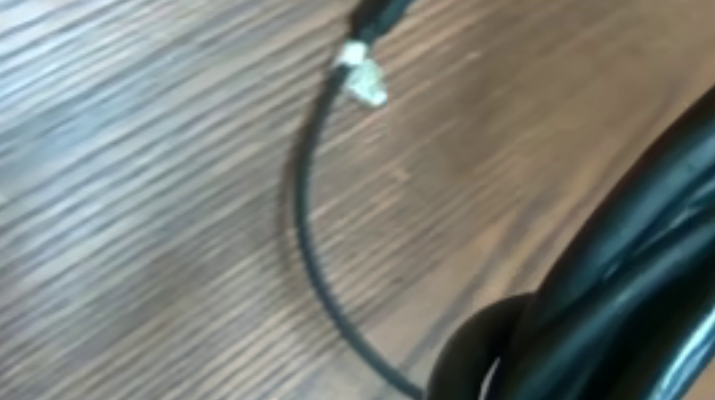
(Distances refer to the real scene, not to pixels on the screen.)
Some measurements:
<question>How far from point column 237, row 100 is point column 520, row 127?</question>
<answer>85 millimetres</answer>
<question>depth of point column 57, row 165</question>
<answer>212 millimetres</answer>
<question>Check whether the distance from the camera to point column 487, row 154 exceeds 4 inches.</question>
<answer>Yes</answer>
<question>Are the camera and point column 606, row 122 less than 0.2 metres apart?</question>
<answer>No</answer>
